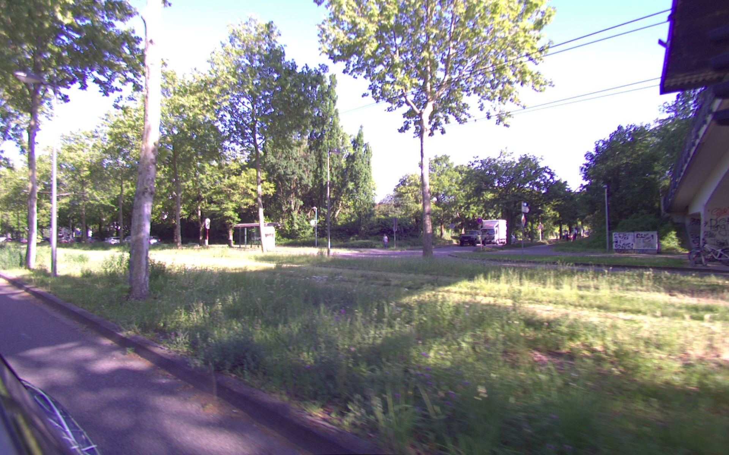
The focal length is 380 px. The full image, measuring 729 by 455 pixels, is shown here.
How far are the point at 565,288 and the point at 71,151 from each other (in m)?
55.0

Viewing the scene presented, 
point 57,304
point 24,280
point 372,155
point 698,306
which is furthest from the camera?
point 372,155

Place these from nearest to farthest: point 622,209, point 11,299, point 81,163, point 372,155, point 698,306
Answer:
point 698,306, point 11,299, point 622,209, point 81,163, point 372,155

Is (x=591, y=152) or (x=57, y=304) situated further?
(x=591, y=152)

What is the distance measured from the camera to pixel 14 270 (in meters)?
14.1

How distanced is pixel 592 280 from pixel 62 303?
490 inches

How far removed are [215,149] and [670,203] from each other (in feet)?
112

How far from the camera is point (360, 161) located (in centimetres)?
4587

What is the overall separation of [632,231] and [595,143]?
1057cm

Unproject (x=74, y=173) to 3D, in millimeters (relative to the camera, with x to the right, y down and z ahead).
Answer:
(-33135, -5979, 44184)

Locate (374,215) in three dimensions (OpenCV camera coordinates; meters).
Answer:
(2.02, -1.24, 47.31)

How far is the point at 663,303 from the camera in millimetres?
6857

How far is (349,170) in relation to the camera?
4644 cm

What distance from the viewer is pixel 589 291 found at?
7.81 meters

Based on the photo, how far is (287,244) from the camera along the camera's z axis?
47.8m

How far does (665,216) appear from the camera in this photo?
32.0m

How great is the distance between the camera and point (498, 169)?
1515 inches

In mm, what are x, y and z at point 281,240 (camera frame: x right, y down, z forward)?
(-10236, 1891, 50177)

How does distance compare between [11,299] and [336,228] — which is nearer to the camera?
[11,299]

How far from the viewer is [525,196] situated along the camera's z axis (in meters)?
36.9

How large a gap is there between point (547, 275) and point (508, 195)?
1106 inches

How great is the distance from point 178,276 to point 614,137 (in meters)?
38.3

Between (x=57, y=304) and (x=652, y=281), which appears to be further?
(x=652, y=281)
